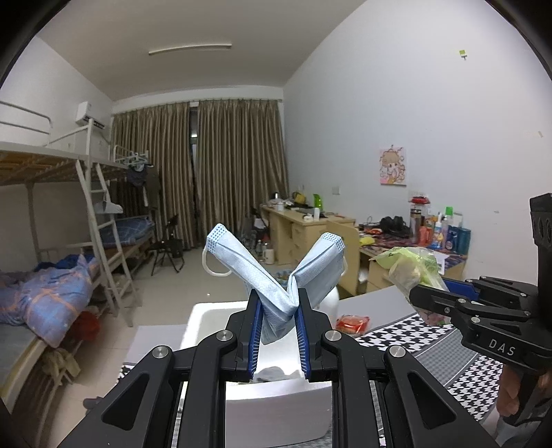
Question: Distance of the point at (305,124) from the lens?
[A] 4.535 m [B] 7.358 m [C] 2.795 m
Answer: [C]

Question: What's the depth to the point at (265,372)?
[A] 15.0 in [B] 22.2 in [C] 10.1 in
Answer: [C]

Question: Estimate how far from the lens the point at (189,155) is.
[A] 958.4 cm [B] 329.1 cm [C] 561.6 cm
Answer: [B]

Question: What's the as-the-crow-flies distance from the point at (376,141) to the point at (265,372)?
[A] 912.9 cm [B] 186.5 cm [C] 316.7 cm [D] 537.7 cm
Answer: [B]

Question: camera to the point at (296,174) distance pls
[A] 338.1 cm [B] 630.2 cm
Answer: [A]

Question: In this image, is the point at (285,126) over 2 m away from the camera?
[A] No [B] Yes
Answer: [B]

